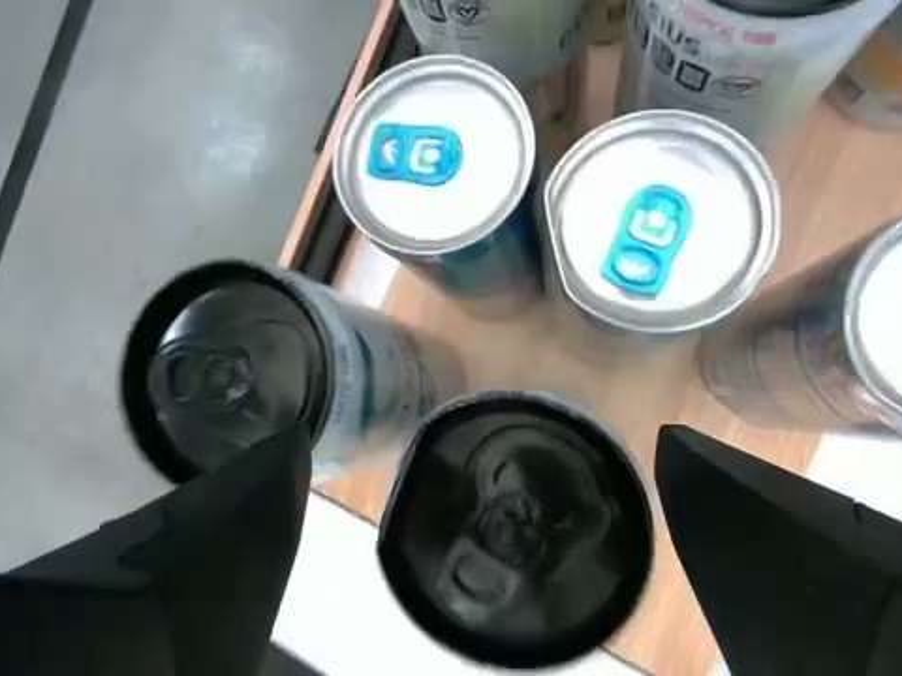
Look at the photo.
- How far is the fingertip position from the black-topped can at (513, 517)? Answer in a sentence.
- Measured at the fingertips, my distance to the black-topped can at (513, 517) is 2.1 cm.
